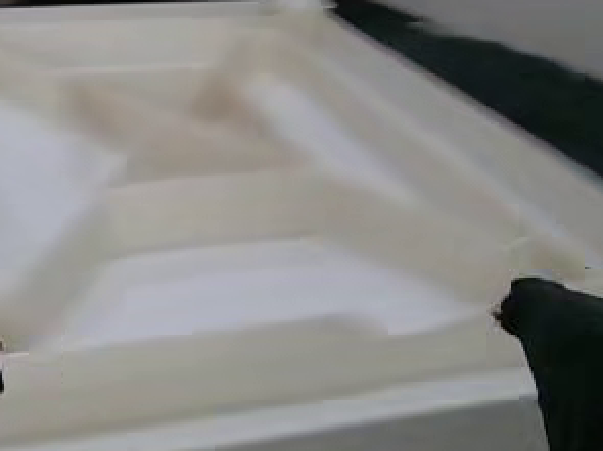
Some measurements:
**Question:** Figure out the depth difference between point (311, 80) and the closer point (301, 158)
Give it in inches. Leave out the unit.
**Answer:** 3.8

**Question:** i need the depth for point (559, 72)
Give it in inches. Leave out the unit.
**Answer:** 26.1

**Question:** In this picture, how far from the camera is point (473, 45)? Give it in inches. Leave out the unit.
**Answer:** 27.9

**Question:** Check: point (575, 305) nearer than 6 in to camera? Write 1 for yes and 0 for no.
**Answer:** 1

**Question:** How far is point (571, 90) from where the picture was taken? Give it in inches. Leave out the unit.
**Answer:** 24.3

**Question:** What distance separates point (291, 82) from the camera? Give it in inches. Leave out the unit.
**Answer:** 20.9

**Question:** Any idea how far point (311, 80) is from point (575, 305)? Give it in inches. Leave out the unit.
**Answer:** 17.0

